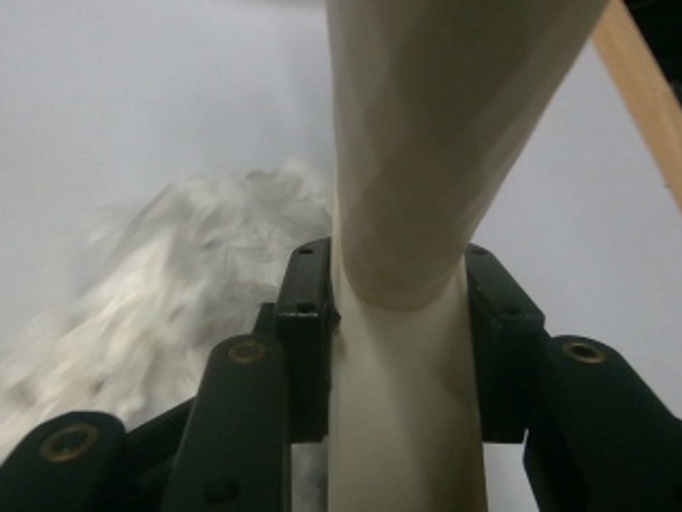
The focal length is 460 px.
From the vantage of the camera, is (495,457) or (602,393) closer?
(602,393)

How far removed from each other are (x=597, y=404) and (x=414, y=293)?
0.032m

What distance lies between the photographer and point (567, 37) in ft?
0.127

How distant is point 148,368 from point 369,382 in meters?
0.070

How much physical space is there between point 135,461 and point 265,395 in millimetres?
20

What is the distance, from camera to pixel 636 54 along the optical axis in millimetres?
341

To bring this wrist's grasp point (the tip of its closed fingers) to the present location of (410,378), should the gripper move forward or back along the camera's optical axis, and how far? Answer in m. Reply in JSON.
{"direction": "back", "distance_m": 0.031}

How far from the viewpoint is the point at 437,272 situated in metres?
0.076

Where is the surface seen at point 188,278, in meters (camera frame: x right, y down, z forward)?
(-0.045, 0.007, 0.136)

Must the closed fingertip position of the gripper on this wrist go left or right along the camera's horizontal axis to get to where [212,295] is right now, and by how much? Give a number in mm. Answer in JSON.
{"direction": "left", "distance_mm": 47}

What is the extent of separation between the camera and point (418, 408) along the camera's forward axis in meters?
0.078

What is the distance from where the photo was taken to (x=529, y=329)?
0.254 feet

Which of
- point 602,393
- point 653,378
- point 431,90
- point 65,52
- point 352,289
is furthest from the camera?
point 653,378

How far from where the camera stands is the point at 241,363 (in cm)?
7.1

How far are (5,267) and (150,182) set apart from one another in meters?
0.050

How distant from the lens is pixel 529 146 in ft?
0.771

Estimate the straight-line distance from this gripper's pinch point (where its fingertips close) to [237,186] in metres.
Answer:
0.069

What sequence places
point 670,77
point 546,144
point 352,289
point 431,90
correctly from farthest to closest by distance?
point 670,77 → point 546,144 → point 352,289 → point 431,90

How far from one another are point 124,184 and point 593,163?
230 mm

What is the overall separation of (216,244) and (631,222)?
0.216 m

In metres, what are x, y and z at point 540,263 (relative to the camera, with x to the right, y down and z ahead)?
(0.090, 0.003, 0.209)

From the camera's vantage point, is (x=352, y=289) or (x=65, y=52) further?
(x=65, y=52)

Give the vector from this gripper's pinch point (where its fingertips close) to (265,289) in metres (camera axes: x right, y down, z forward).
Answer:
(-0.032, 0.001, 0.026)

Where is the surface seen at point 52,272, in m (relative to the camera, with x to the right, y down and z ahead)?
(-0.088, 0.005, 0.140)

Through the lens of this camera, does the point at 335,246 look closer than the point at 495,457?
Yes

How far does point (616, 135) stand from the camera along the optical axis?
26.4cm

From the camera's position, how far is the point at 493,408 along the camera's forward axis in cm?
8.1
